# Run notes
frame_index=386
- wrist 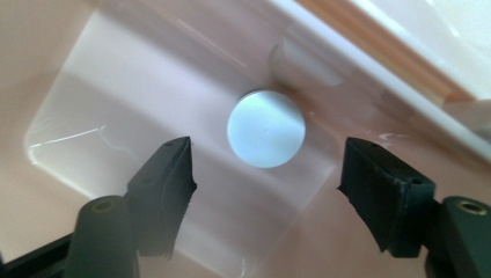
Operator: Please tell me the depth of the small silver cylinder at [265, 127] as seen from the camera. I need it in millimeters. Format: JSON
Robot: {"estimate_mm": 130}
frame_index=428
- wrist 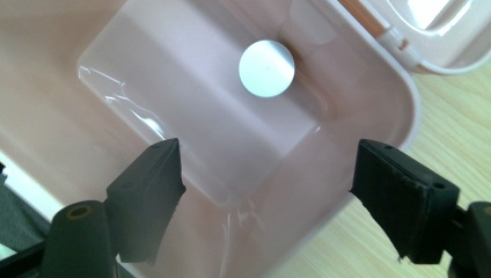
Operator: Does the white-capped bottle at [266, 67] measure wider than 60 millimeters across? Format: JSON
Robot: {"estimate": false}
